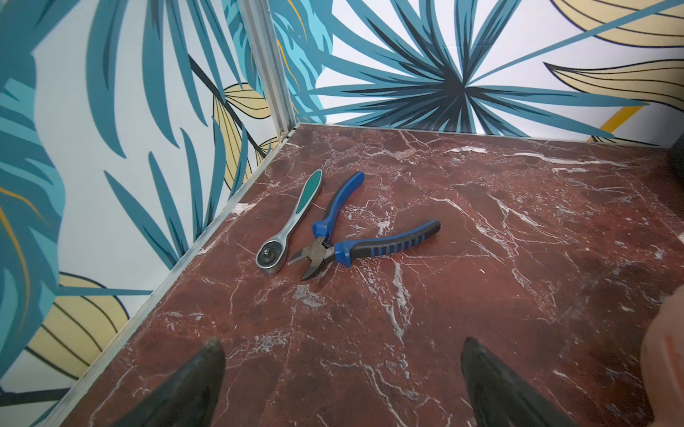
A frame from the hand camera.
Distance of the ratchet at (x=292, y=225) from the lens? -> 0.269 m
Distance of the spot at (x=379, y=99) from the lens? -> 0.411 m
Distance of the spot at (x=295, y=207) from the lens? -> 0.287 m
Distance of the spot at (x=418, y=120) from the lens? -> 0.412 m
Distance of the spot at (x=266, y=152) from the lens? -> 0.471 m
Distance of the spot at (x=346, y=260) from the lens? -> 0.225 m
